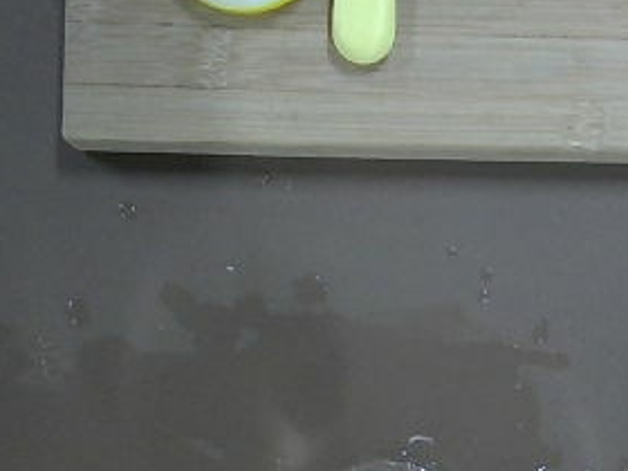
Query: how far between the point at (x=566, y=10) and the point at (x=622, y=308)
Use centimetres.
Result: 11.0
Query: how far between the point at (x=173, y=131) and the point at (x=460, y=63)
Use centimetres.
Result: 10.5
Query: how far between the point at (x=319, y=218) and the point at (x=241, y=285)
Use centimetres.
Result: 3.8
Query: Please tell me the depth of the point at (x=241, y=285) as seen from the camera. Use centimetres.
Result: 38.9
